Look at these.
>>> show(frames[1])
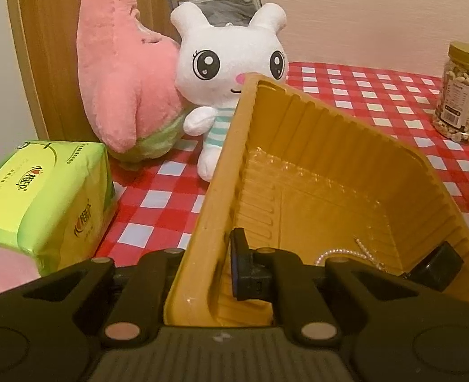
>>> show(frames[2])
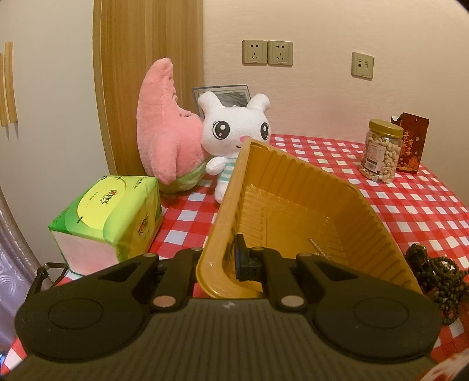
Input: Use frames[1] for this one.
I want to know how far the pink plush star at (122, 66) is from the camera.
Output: 30.9 centimeters.
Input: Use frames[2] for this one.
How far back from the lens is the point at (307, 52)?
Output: 61.1 centimeters.
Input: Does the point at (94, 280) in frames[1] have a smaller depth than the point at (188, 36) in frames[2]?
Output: Yes.
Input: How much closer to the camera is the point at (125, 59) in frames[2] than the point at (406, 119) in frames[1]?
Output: 18.7 centimeters.
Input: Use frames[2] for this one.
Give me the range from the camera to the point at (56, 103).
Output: 30.1 centimeters.
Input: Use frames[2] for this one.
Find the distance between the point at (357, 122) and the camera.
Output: 68.4 centimeters.
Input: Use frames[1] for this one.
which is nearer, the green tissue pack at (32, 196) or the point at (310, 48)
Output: The green tissue pack at (32, 196).
